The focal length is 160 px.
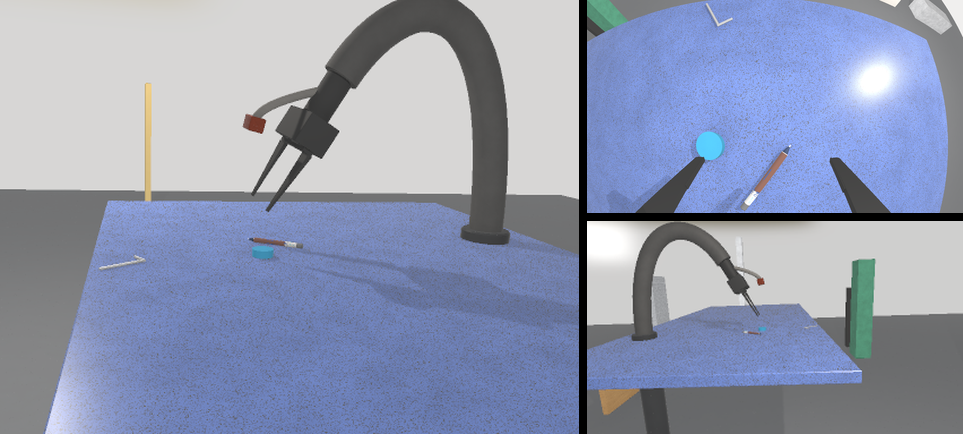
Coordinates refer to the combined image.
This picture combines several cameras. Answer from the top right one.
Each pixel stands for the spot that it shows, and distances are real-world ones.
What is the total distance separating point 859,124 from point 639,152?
32.5cm

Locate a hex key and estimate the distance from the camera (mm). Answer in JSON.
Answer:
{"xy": [715, 19], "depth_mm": 214}

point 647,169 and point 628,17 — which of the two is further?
point 628,17

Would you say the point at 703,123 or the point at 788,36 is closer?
the point at 703,123

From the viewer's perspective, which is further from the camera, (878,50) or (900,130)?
(878,50)

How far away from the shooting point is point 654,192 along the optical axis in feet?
0.51

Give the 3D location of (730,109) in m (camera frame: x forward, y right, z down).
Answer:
(0.188, -0.055, 0.004)

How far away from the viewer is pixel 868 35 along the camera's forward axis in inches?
8.97

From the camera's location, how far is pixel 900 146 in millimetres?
188

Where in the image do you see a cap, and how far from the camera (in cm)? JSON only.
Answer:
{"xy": [710, 146], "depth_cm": 16.6}

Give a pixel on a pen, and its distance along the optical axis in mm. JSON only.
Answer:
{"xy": [765, 179], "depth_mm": 165}

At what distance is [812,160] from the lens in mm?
180

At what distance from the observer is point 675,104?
186 millimetres

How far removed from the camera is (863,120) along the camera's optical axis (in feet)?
0.64

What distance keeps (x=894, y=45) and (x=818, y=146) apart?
255 mm

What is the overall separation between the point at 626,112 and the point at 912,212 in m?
0.54

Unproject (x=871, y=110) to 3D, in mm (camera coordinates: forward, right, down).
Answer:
(198, 140, 5)

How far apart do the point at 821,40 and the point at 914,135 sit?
0.23m

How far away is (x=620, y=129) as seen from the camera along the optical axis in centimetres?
17.0

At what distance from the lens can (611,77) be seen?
0.19 meters
